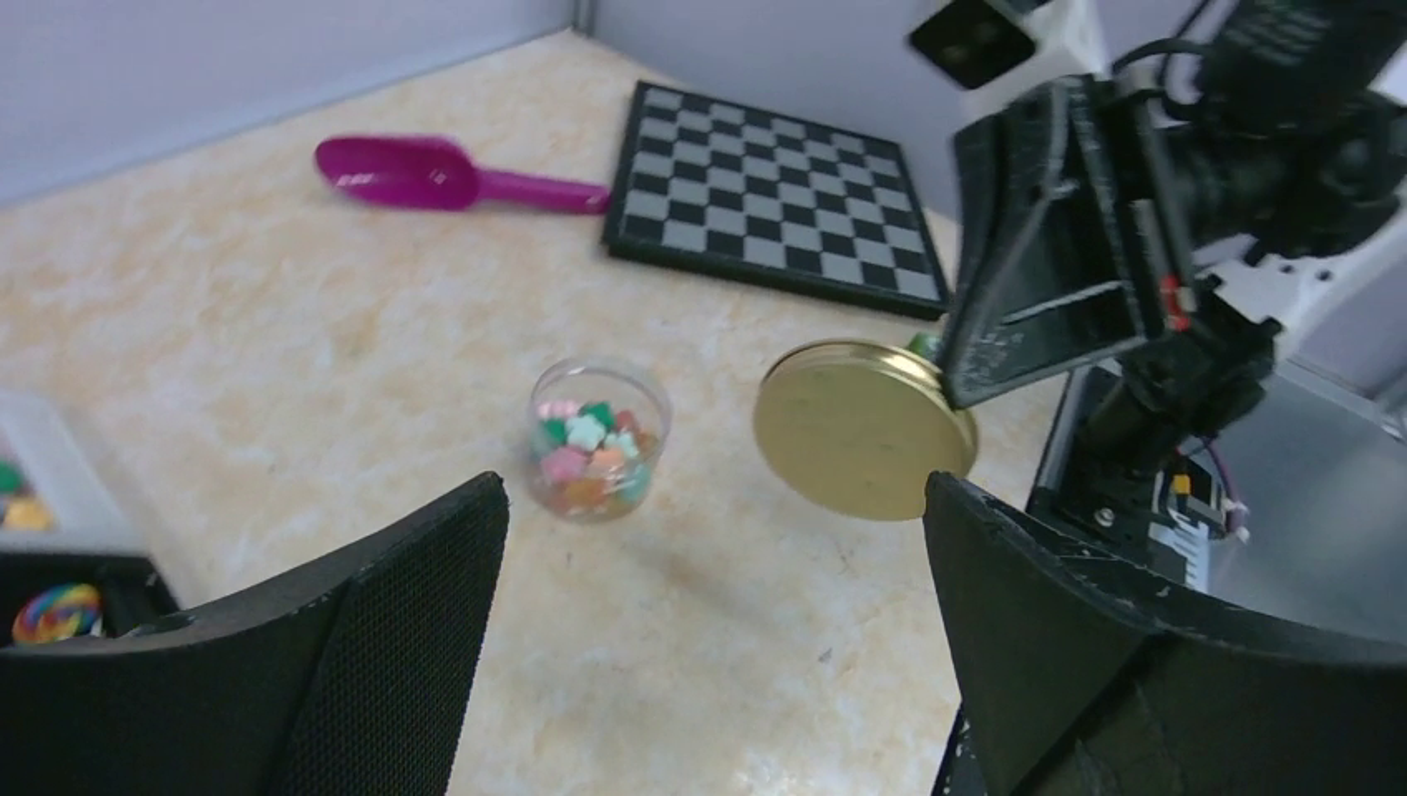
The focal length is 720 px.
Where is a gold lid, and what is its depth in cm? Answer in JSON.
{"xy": [856, 427], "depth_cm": 26.2}
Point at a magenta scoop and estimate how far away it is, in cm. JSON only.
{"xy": [412, 173], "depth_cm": 57.0}
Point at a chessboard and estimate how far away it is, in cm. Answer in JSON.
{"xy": [764, 199], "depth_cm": 68.7}
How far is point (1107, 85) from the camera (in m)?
0.256
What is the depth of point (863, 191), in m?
0.747
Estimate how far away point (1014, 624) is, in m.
0.104
